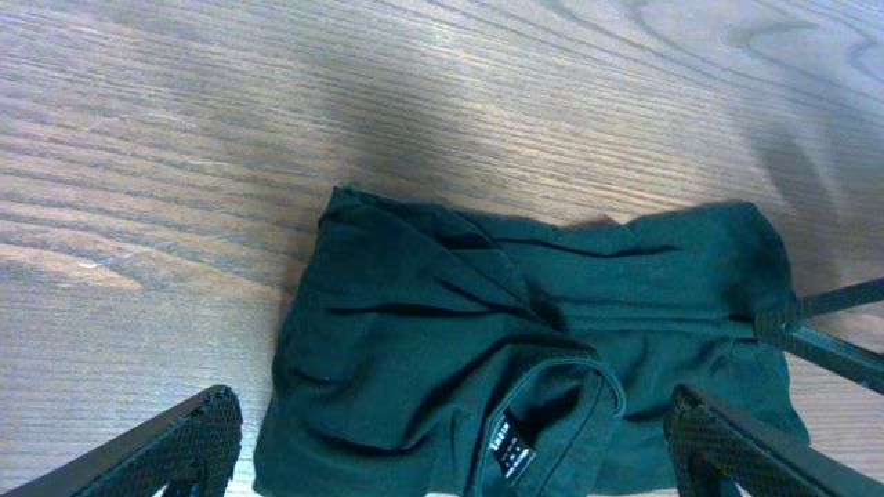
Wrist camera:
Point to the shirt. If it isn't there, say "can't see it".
(537, 332)

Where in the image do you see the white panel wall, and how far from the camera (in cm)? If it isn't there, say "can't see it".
can't see it

